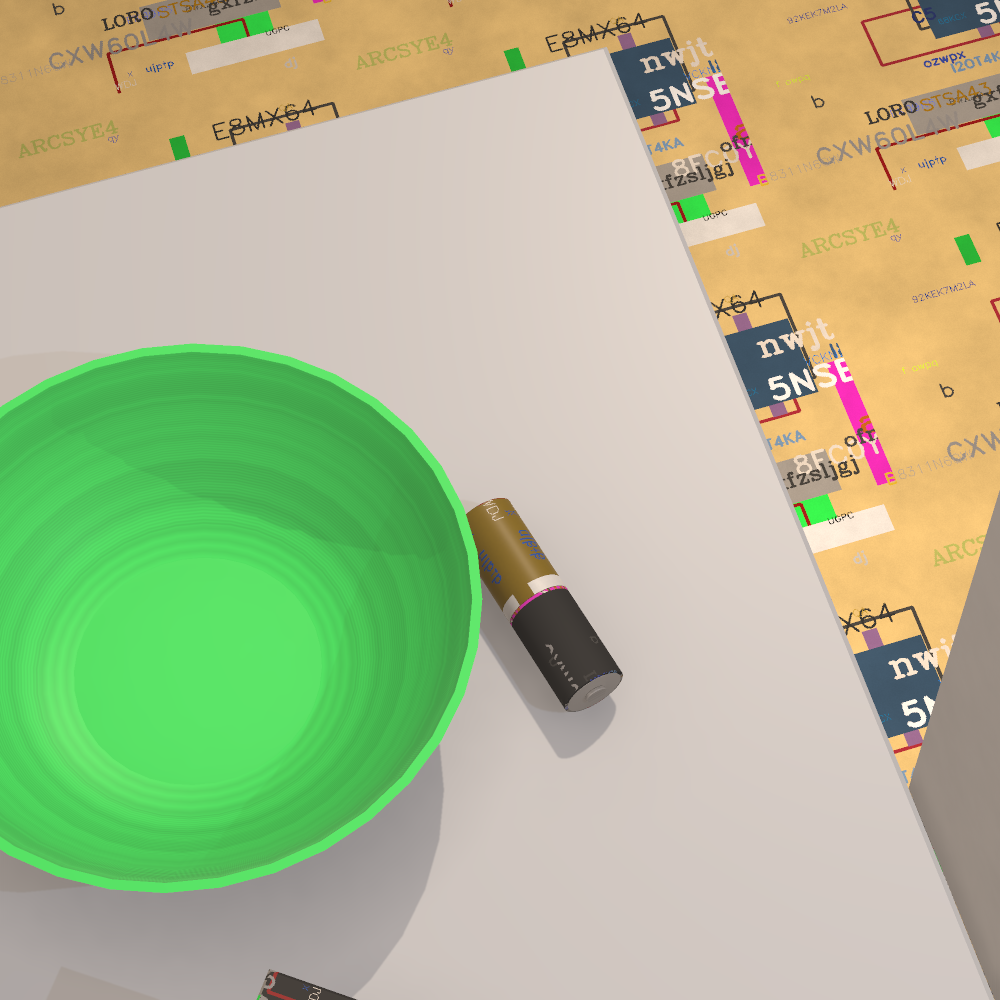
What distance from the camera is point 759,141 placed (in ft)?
6.734

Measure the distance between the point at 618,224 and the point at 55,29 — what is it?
1271 millimetres

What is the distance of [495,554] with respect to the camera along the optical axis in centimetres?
85.4

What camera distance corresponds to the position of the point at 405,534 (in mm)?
848

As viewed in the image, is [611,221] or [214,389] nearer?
[214,389]

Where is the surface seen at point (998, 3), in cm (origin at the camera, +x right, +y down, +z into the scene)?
(38.5, -38.3, 210.8)

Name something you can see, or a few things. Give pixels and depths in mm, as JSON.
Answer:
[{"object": "bowl", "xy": [218, 615], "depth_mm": 863}]

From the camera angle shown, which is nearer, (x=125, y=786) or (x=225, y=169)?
(x=125, y=786)

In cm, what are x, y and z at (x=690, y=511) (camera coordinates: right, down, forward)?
(6.1, 0.4, 88.2)

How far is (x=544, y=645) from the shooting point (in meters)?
0.840

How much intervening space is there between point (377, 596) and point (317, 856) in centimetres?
8.4

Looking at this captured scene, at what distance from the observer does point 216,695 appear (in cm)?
85.0

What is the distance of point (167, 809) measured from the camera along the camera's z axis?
832mm

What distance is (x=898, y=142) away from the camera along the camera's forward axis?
6.724 feet

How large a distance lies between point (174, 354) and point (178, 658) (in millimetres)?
95

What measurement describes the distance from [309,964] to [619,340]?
0.236 m

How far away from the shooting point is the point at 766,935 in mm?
815

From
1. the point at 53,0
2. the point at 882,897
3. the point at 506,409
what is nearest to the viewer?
the point at 882,897
